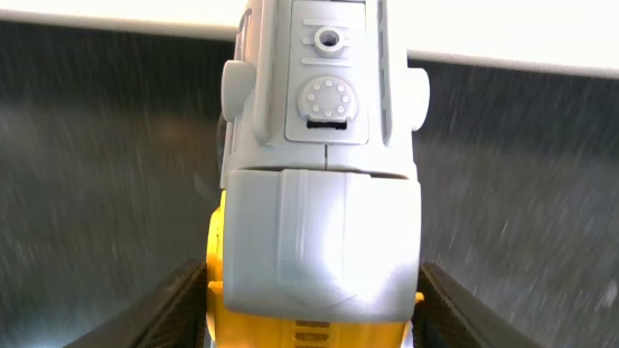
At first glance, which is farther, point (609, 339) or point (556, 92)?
point (556, 92)

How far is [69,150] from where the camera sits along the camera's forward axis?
0.815 ft

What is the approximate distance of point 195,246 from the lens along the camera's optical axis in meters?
0.24

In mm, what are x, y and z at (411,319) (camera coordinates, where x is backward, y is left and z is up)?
(-79, -22, -31)

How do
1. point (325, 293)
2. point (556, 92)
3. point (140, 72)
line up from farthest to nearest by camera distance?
1. point (556, 92)
2. point (140, 72)
3. point (325, 293)

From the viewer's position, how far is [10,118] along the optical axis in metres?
0.25

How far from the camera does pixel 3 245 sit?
22.9cm

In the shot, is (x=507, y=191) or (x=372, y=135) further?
(x=507, y=191)

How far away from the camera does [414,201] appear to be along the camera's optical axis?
0.239ft

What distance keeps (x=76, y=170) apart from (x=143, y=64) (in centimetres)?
9.3

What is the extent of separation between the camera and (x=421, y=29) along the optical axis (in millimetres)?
185

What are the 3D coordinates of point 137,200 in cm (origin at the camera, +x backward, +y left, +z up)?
(-24.3, 11.9, -1.9)

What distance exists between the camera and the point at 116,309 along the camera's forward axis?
22.5 centimetres

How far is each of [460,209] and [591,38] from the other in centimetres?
12.3

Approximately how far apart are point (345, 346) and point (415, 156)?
0.687 feet

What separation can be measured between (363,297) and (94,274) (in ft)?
0.73

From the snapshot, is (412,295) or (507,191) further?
(507,191)

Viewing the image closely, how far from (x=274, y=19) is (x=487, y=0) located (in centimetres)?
16.1

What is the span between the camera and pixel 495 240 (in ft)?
0.84

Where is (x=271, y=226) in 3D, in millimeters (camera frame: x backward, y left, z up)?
(-69, 7, -10)

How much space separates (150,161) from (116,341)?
0.21m

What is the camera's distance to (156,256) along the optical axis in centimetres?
23.5

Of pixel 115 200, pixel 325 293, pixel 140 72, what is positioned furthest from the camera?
pixel 140 72
